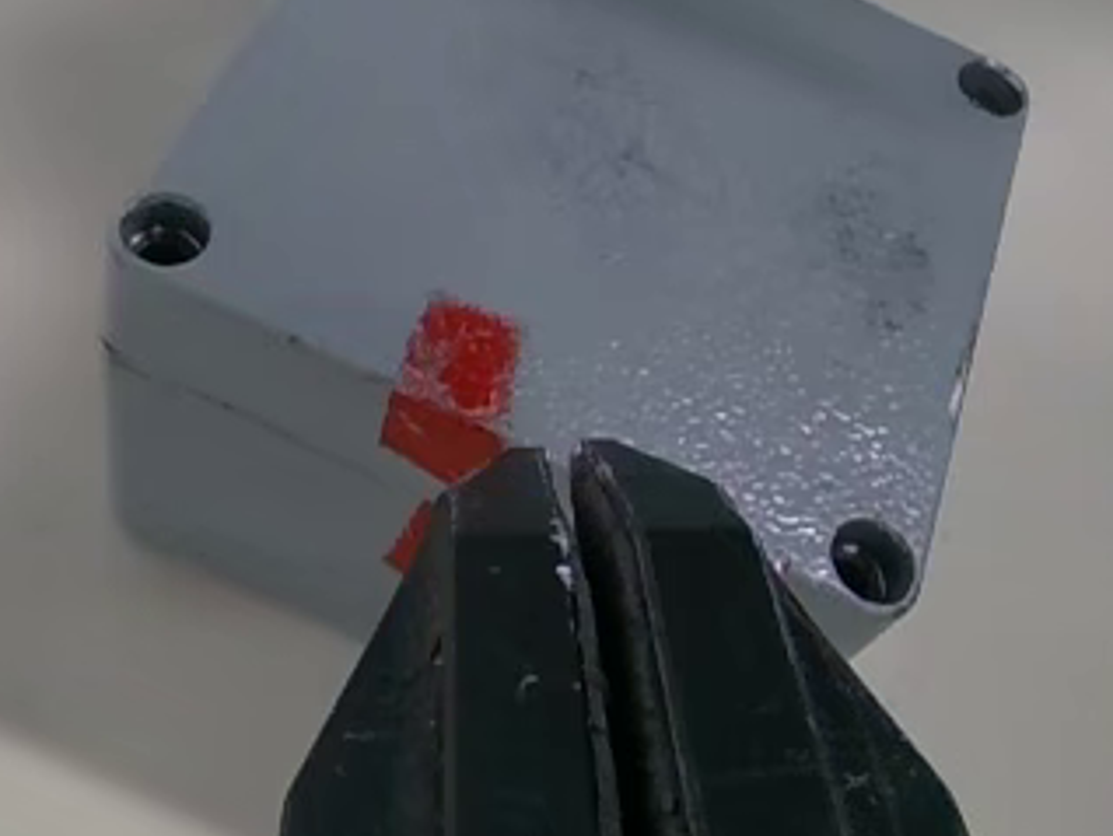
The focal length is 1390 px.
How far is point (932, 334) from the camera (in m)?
0.128
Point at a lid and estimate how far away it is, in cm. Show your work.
Position in the image: (614, 232)
Edge pixels: (208, 101), (980, 302)
Apparent size = √((980 − 208)² + (302 − 101)²) = 798 px
Actual size ≈ 7.5 cm
Depth = focal length × actual size ÷ apparent size = 1390 × 7.5 ÷ 798 = 13.1 cm
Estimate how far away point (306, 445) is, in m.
0.127
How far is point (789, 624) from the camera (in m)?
0.072
